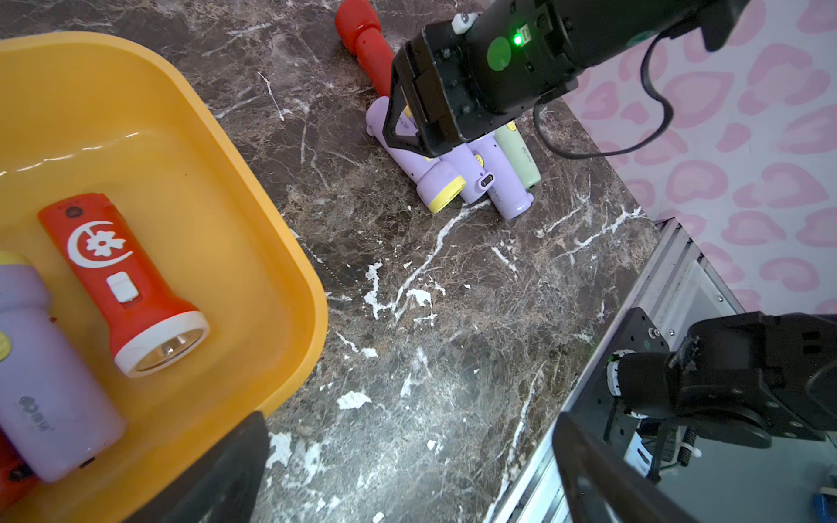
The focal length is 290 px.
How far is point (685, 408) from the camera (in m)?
0.271
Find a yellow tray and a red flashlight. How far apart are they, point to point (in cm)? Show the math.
Yellow tray: at (109, 126), depth ~ 21.8 cm
Red flashlight: at (158, 325), depth ~ 17.2 cm
Difference across the image ~ 15.1 cm
Depth difference = 21.8 - 17.2 = 4.6 cm
Straight-line distance = sqrt(difference across the image**2 + depth difference**2) = sqrt(15.1**2 + 4.6**2) = 15.8 cm
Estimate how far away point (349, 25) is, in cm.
31.4
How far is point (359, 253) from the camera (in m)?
0.278
